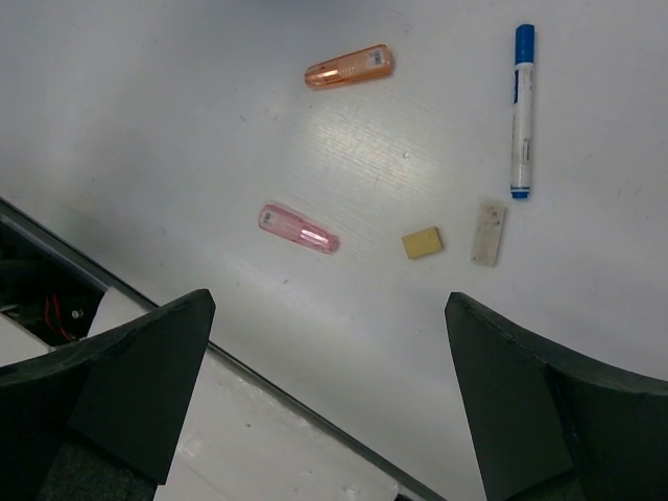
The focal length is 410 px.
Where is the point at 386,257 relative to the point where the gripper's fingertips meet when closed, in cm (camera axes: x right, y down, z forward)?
(4.8, -1.0, 24.6)

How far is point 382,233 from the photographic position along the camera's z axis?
39.5 cm

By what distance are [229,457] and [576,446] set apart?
1.573ft

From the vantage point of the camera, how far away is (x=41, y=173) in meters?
0.520

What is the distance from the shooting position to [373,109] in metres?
0.389

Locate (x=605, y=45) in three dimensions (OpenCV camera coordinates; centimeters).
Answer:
(21.4, -16.5, 32.9)

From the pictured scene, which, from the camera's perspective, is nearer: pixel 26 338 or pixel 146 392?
pixel 146 392

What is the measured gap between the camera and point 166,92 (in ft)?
1.494

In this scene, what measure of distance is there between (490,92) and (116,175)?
42.2 cm

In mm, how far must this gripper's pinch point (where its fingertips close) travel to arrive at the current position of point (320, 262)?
267

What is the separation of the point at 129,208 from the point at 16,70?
248mm

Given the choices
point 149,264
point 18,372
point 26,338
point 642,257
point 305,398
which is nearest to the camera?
point 18,372

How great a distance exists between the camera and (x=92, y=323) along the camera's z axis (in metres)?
0.501

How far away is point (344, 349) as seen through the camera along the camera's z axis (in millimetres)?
416

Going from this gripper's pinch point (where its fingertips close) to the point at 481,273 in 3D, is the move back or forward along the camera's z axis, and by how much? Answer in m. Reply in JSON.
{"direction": "forward", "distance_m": 0.222}

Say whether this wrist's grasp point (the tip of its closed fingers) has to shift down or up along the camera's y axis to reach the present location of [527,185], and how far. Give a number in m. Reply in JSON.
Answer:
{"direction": "up", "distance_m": 0.072}

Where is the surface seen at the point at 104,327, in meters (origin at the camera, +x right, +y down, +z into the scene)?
(-0.292, 0.097, 0.497)

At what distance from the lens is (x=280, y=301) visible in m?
0.433

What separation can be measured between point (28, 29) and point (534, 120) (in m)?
0.603

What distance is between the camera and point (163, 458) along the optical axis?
4.39 inches

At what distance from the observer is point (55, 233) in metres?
0.522

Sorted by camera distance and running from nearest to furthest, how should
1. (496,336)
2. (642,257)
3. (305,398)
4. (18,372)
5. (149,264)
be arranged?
(18,372) → (496,336) → (642,257) → (305,398) → (149,264)

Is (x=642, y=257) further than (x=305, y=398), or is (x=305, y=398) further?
(x=305, y=398)

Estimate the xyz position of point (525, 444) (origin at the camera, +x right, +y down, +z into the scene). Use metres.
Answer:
(0.038, 0.041, 0.085)

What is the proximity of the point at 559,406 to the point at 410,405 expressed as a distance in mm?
353

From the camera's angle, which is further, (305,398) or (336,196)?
(305,398)

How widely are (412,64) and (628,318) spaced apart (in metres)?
0.290
